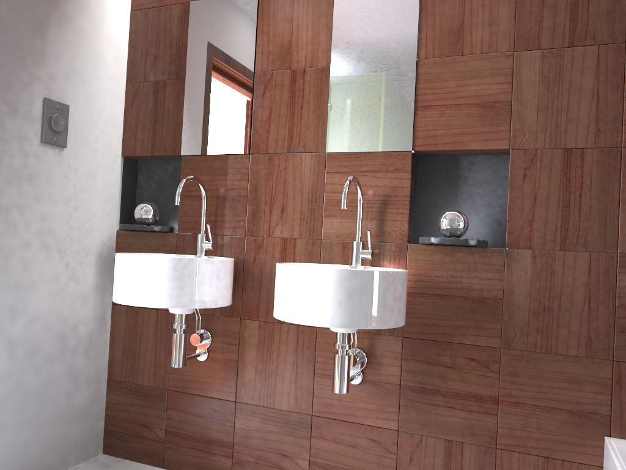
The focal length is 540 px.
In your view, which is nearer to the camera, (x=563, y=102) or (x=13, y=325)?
(x=563, y=102)

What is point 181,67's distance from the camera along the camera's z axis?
2.24 meters

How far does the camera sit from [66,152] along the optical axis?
6.77 ft

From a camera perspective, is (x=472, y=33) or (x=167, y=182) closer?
(x=472, y=33)

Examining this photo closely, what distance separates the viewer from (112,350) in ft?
7.58

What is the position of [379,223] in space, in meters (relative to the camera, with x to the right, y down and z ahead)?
(0.23, -0.04, 1.89)

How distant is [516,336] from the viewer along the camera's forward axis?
1.71 metres

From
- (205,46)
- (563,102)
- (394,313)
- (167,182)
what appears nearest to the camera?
(394,313)

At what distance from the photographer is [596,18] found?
1665mm

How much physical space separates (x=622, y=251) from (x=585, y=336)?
10.9 inches

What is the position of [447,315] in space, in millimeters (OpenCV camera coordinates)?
(444, 266, 1794)

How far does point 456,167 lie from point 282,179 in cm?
64

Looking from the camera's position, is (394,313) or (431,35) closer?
(394,313)

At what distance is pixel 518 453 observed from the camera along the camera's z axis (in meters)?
1.70

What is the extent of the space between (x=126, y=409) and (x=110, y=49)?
1502 millimetres

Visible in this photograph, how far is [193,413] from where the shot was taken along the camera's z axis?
84.5 inches

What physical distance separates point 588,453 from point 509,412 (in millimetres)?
241

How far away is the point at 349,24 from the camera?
196 cm

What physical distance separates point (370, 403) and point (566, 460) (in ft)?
2.04

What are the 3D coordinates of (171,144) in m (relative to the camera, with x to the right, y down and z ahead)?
(-0.58, -0.38, 2.24)

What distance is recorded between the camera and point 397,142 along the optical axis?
188 cm

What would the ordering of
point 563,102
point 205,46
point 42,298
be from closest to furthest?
point 563,102 < point 42,298 < point 205,46

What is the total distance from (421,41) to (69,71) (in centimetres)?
132
